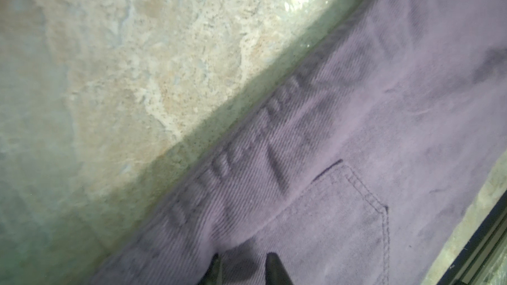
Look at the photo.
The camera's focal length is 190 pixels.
Question: What is the lateral distance, with direction, from the gripper tips to the back pocket at pixel (x=328, y=236)? (Unit: centimetres) Number only. Count right as positive.
Answer: +5.3

Question: Operator question: is the fabric at pixel (x=343, y=180) to the gripper's left in this view?
Answer: no

Question: Please report the up or down distance, in the wrist camera image, between the gripper's pointing line and the fabric at pixel (x=343, y=180). (Unit: centimetres) Number only. Use signs: + is up.
Answer: +2.2

Question: How far should the end effector advance along its axis to be level with the back pocket at pixel (x=328, y=236)? (Unit: centimetres) Number only.
Answer: 2.0

